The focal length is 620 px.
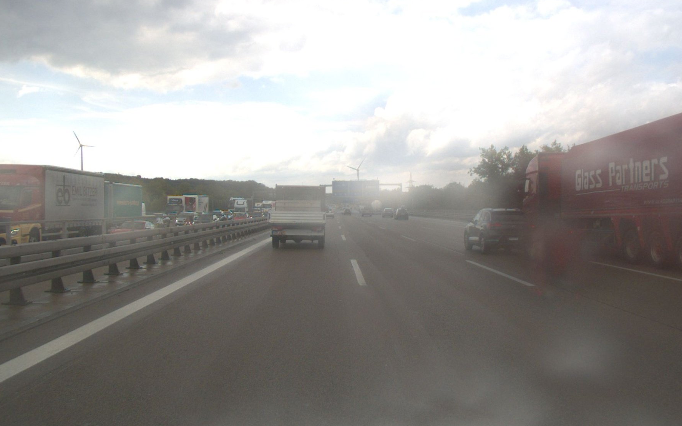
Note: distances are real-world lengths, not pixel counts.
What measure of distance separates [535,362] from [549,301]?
14.4 ft

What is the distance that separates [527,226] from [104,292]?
13.3m

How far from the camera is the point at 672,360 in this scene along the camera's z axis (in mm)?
6157

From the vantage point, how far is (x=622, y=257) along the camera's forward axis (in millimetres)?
19001

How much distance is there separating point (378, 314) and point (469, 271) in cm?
639

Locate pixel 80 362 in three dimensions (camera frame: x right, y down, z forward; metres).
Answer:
(-2.54, 1.39, 6.11)

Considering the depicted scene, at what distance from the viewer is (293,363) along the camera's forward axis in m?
6.02

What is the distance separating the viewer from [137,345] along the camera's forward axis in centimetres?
682

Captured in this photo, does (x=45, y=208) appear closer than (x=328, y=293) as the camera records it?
No

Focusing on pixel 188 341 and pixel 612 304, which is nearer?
pixel 188 341

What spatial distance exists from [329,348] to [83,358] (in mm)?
2492

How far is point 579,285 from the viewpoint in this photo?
40.1ft

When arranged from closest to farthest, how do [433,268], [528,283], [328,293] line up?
[328,293], [528,283], [433,268]

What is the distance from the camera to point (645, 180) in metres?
17.1

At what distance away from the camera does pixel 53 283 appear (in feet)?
33.7

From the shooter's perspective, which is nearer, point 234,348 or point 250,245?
point 234,348

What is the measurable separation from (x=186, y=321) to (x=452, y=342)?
11.5ft

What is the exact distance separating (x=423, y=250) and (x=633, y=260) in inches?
271

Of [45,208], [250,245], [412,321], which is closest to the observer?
[412,321]

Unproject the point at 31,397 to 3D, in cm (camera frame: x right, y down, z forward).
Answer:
(-246, 139, 500)

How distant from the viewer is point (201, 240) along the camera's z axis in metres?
20.0

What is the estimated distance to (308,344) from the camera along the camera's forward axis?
6.91 metres

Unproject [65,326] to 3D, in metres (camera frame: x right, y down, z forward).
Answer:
(-3.42, 1.34, 7.82)
